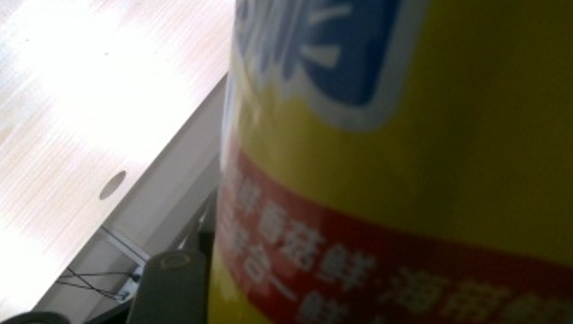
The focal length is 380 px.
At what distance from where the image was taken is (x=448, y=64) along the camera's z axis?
4.6 cm

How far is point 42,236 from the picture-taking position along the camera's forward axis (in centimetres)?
33.0

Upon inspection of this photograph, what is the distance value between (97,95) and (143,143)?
132 millimetres

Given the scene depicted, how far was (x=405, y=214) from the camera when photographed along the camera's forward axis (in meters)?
0.05

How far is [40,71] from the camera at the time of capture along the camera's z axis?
0.22 meters

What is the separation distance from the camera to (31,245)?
321mm

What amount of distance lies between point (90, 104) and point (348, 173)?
29.1 cm

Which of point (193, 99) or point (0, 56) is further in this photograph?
point (193, 99)

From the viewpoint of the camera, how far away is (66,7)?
8.44 inches

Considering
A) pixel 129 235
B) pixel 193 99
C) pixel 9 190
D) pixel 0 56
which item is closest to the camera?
pixel 0 56

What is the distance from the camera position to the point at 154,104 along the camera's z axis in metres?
0.39

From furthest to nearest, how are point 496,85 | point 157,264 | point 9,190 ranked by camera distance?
point 9,190 → point 157,264 → point 496,85

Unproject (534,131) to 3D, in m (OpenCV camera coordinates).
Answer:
(0.031, -0.004, 0.048)

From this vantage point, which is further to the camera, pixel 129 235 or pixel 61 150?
pixel 129 235

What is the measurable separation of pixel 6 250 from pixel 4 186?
0.254 feet

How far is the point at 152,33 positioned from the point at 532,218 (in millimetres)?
322

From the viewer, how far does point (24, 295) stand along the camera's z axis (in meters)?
0.36

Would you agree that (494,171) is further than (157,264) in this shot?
No

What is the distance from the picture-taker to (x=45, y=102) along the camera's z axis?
0.24 meters

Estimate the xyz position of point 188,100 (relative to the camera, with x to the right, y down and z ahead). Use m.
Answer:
(-0.123, -0.076, 0.467)

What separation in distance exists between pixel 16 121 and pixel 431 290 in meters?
0.26

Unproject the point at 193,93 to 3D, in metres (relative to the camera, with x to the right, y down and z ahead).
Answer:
(-0.117, -0.085, 0.470)

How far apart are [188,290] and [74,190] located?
1.044 ft
